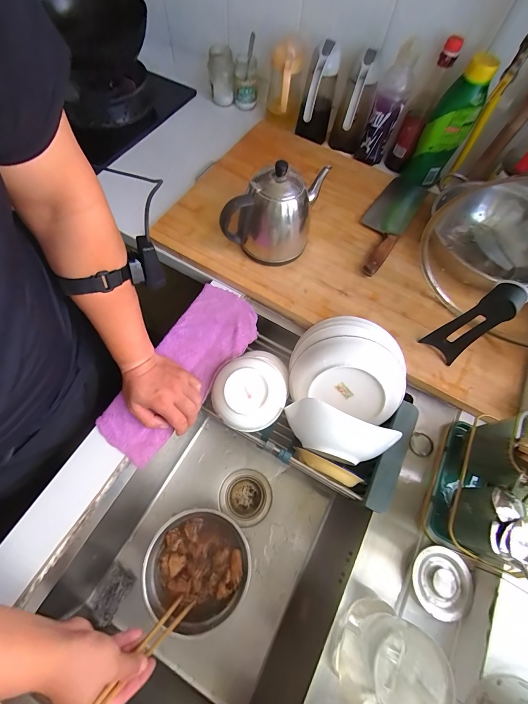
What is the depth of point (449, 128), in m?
0.59
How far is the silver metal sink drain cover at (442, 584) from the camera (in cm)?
40.7
